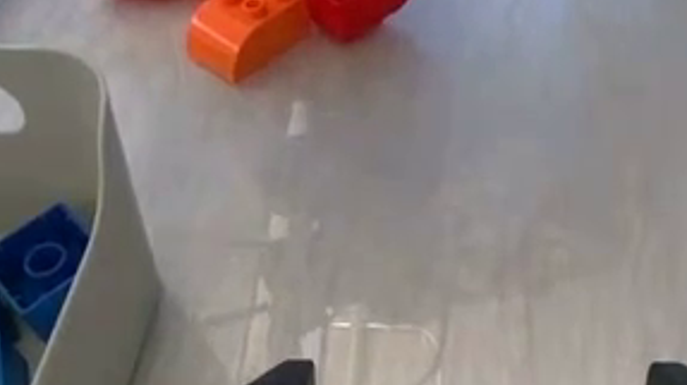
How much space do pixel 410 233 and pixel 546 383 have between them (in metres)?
0.07

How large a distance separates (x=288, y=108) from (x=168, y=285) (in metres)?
0.10

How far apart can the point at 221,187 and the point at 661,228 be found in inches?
6.41

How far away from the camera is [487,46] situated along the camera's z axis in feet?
1.13

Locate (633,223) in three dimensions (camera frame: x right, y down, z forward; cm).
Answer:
(10.4, 1.1, 27.2)

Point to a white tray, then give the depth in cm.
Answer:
(73,192), 25.9 cm

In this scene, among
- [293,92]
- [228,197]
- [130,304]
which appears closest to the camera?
[130,304]

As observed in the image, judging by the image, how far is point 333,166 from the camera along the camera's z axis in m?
0.30

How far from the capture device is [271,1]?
0.34m

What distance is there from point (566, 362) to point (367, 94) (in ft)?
0.47

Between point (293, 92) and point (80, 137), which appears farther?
point (293, 92)

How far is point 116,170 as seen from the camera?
22.1 centimetres

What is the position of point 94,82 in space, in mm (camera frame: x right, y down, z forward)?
(-67, -29, 219)

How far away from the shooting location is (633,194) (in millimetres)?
281

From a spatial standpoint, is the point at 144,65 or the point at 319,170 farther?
the point at 144,65

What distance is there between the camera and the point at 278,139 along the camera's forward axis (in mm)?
315

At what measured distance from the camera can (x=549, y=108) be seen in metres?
0.32

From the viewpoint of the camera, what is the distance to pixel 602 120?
30.8 centimetres
